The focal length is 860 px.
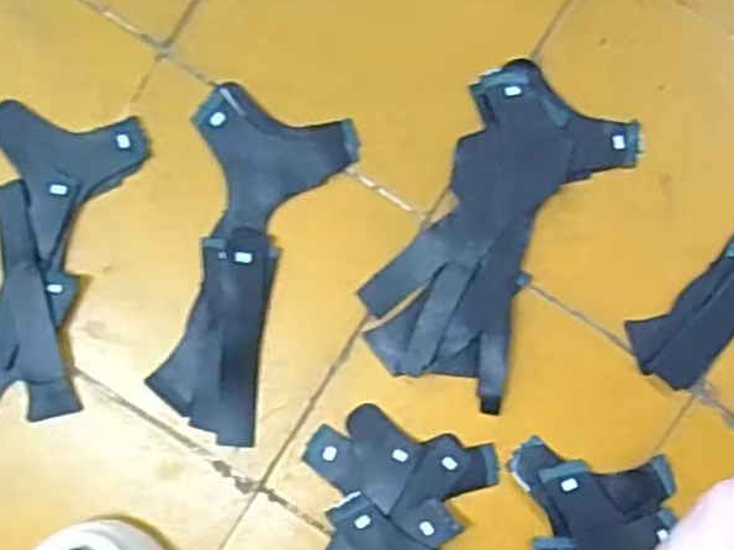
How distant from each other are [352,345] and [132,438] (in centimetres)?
15.4

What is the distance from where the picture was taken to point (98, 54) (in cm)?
58.3

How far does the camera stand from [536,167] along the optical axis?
529 millimetres

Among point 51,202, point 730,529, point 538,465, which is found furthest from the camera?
point 51,202

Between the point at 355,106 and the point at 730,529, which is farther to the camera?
the point at 355,106

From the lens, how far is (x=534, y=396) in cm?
52.5

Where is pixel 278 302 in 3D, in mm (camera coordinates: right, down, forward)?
(-55, 19, 553)

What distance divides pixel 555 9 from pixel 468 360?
8.82 inches

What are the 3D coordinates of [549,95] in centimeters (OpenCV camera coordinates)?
(11.4, -11.0, 53.7)

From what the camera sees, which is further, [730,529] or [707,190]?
[707,190]

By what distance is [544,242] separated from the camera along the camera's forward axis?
532 mm

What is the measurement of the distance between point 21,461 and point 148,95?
0.25 metres

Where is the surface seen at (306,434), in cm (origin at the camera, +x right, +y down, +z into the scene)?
(-3.8, 10.2, 54.5)

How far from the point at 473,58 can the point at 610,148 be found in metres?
0.10

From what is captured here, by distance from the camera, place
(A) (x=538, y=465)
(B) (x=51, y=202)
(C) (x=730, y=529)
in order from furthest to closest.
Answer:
(B) (x=51, y=202)
(A) (x=538, y=465)
(C) (x=730, y=529)

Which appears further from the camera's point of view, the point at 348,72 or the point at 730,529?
the point at 348,72

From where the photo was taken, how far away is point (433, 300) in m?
0.54

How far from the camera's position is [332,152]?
22.00 inches

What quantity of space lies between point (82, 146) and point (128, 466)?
0.21 meters

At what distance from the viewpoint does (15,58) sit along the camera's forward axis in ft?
1.93

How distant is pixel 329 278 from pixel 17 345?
0.660ft

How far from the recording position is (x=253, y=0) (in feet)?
1.87

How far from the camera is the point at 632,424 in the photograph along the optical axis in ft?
1.68
